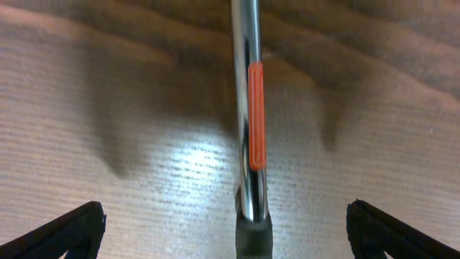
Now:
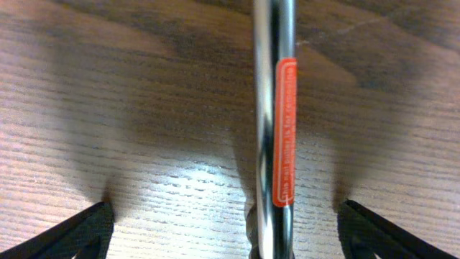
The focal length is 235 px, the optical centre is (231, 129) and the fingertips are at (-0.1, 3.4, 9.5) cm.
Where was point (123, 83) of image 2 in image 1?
[139, 86]
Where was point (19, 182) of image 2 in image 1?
[49, 168]
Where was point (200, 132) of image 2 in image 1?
[197, 123]
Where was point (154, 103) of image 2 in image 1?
[162, 101]
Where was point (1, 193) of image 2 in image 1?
[32, 178]
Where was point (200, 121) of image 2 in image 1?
[198, 114]
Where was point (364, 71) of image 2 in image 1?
[320, 76]
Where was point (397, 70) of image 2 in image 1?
[345, 76]
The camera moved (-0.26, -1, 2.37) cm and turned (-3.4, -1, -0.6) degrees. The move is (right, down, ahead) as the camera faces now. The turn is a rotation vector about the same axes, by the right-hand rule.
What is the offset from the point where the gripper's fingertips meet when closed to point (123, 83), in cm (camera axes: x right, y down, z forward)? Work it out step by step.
In image 1: (139, 86)
Lens distortion: small
With the camera's turn undone = (139, 86) rotated by (3.4, 1, 0.6) degrees = (143, 71)
Parallax in x = 143 - 123 = 20 px
Pixels from centre = 143 - 231 = -88 px
Depth = (focal length × move right - pixels from centre × move ahead) / parallax = (235 × (-0.26) - (-88) × 2.37) / 20 = (-61.1 - (-208.56)) / 20 = 147.46 / 20 = 7.4 cm
Right of the camera = (x - centre x) × depth / focal length = (123 - 231) × 7.4 / 235 = -3.4 cm
Down from the camera = (y - centre y) × depth / focal length = (83 - 129) × 7.4 / 235 = -1.4 cm
From the fingertips = (right, down, depth) - fingertips = (-3.4, -1.4, 7.4) - (-0.1, 3.4, 9.5) = (-3.3, -4.8, -2.1) cm
Would closing now pinch that exact spot? no
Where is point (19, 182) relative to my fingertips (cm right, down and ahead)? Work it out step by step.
In image 1: (49, 168)
Lens distortion: small
With the camera's turn undone = (49, 168) rotated by (3.4, 1, 0.6) degrees = (57, 152)
Parallax in x = 57 - 19 = 38 px
Pixels from centre = 57 - 231 = -174 px
Depth = (focal length × move right - pixels from centre × move ahead) / parallax = (235 × (-0.26) - (-174) × 2.37) / 38 = (-61.1 - (-412.38)) / 38 = 351.28 / 38 = 9.2 cm
Right of the camera ≈ -8.5 cm
Down from the camera ≈ 2.1 cm
From the fingertips = (right, down, depth) - fingertips = (-8.5, 2.1, 9.2) - (-0.1, 3.4, 9.5) = (-8.4, -1.3, -0.3) cm
Would closing now pinch that exact spot? no
